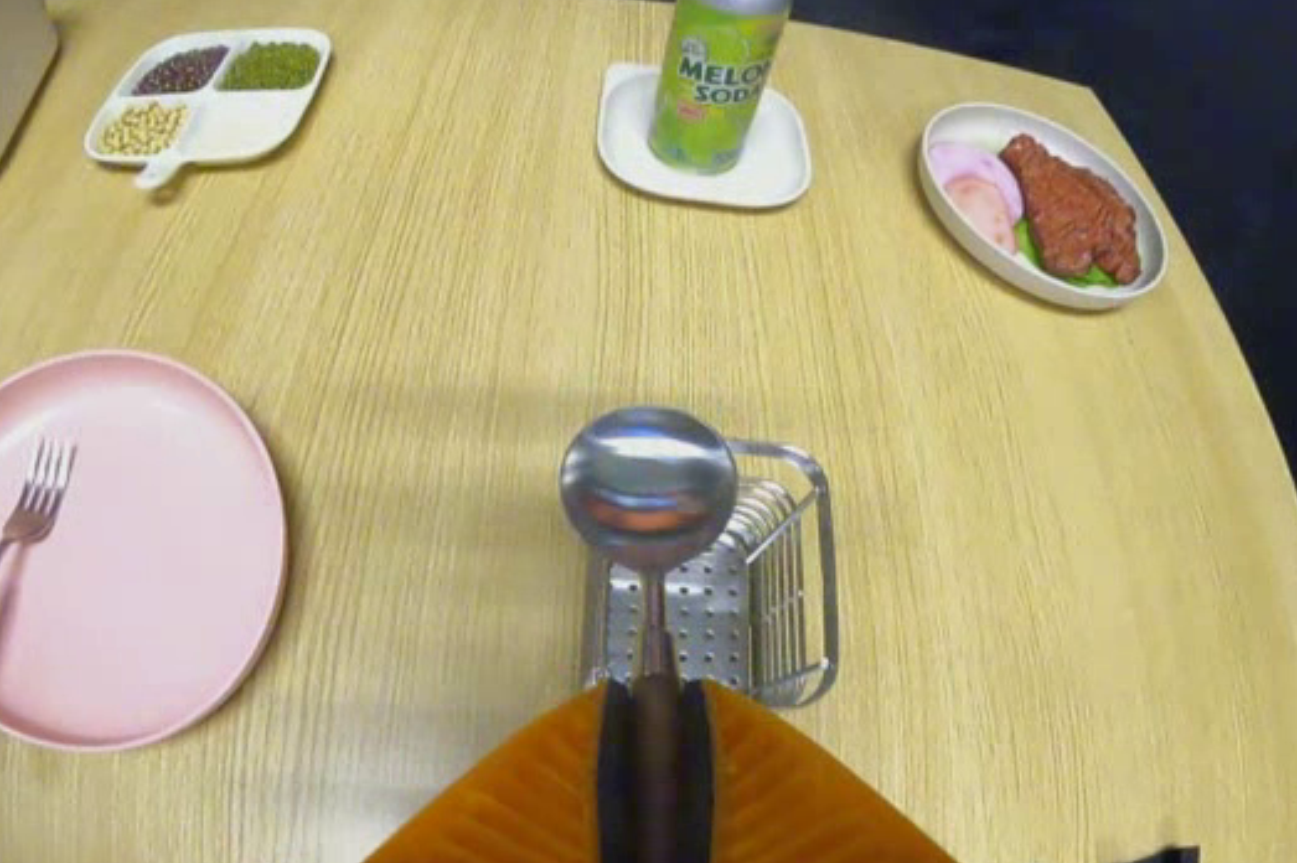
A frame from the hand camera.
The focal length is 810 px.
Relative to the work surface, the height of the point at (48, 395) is 2.1 centimeters.
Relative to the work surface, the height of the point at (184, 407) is 1.5 centimeters.
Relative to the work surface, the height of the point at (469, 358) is 0.0 centimeters.
